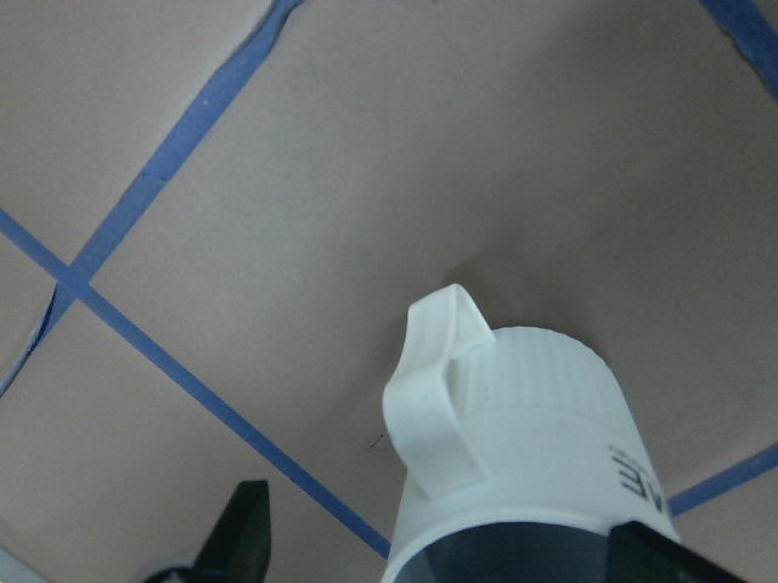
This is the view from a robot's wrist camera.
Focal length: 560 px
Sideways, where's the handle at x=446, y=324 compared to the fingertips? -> right 0.4 cm
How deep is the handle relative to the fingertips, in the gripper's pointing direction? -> around 1.3 cm
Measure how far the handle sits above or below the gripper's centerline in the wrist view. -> up 4.7 cm
